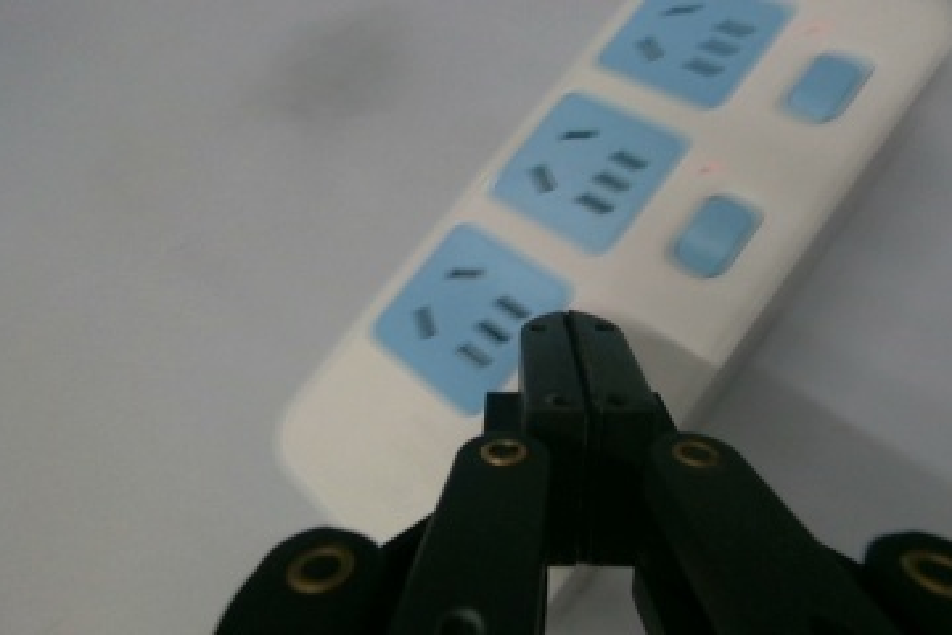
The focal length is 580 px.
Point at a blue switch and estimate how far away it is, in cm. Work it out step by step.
Location: (829, 85)
Edges: (808, 71), (848, 101)
Apparent size = sqrt((848 - 808)**2 + (101 - 71)**2) = 50 px
True size ~ 1.1 cm
Depth = focal length * true size / apparent size = 580 * 1.1 / 50 = 12.8 cm
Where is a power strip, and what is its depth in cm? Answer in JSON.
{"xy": [641, 215], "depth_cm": 12.0}
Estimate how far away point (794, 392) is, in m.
0.126
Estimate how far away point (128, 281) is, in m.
0.196
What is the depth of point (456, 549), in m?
0.055
